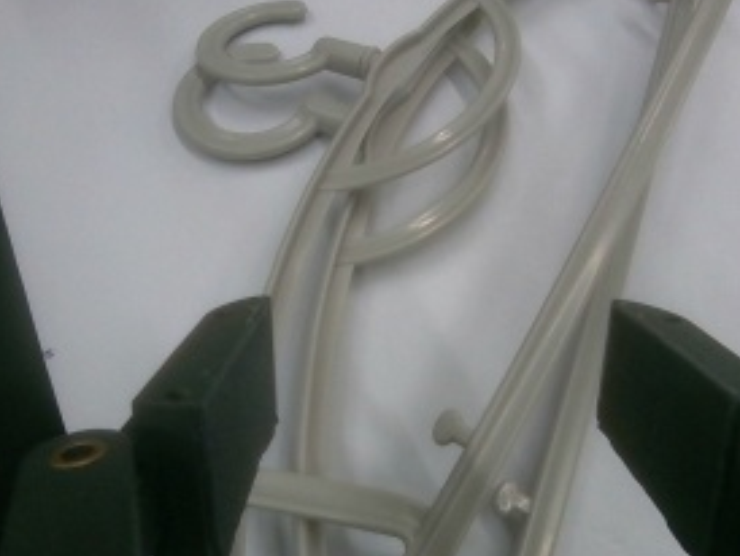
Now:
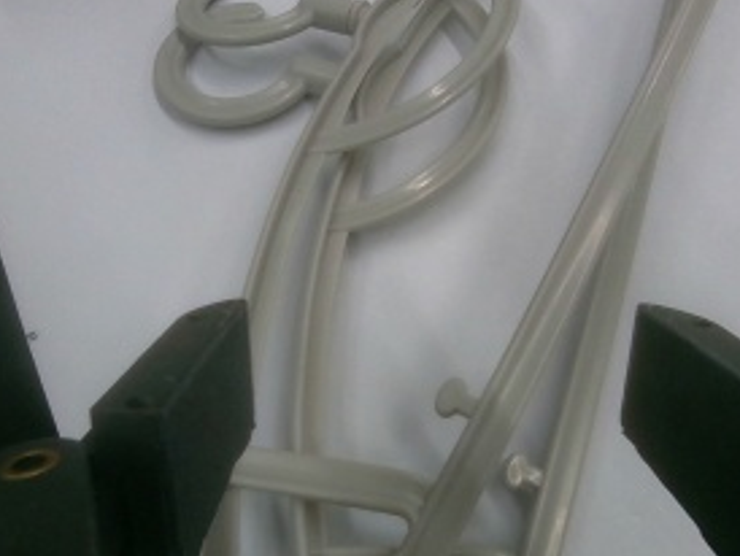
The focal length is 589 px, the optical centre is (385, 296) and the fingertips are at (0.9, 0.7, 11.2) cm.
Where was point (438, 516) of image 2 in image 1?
[434, 536]
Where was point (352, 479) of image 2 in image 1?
[352, 500]
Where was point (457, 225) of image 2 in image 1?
[457, 263]
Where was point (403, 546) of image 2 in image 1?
out of view
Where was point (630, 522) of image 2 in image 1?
[612, 549]
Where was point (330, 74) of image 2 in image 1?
[341, 114]
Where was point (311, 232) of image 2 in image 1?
[319, 264]
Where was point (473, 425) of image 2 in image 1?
[471, 448]
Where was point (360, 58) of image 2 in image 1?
[371, 101]
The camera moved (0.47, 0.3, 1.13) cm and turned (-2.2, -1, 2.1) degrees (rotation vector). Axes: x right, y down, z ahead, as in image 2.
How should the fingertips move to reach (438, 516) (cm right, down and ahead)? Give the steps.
In image 1: (434, 536)
Lens distortion: small
Without the rotation = (434, 536) rotated by (2.2, 1, -2.1) degrees = (452, 508)
Disparity in x = 452 - 438 = 14 px
Pixels from centre = 452 - 385 = 67 px
Depth = (focal length × move right - pixels from centre × move ahead) / disparity = (589 × 0.47 - 67 × 1.13) / 14 = (276.83 - 75.71) / 14 = 201.12 / 14 = 14.4 cm
Right of the camera = (x - centre x) × depth / focal length = (438 - 385) × 14.4 / 589 = 1.3 cm
Down from the camera = (y - centre y) × depth / focal length = (516 - 296) × 14.4 / 589 = 5.4 cm
Offset = (right, down, depth) - fingertips = (1.3, 5.4, 14.4) - (0.9, 0.7, 11.2) = (0.4, 4.7, 3.2) cm
Between the fingers? no
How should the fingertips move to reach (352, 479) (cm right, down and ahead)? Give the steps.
In image 1: (352, 500)
Lens distortion: small
Without the rotation = (352, 500) rotated by (2.2, 1, -2.1) degrees = (370, 476)
Disparity in x = 370 - 352 = 18 px
Pixels from centre = 370 - 385 = -15 px
Depth = (focal length × move right - pixels from centre × move ahead) / disparity = (589 × 0.47 - (-15) × 1.13) / 18 = (276.83 - (-16.95)) / 18 = 293.78 / 18 = 16.3 cm
Right of the camera = (x - centre x) × depth / focal length = (352 - 385) × 16.3 / 589 = -0.9 cm
Down from the camera = (y - centre y) × depth / focal length = (479 - 296) × 16.3 / 589 = 5.1 cm
Offset = (right, down, depth) - fingertips = (-0.9, 5.1, 16.3) - (0.9, 0.7, 11.2) = (-1.8, 4.4, 5.1) cm
Between the fingers? no
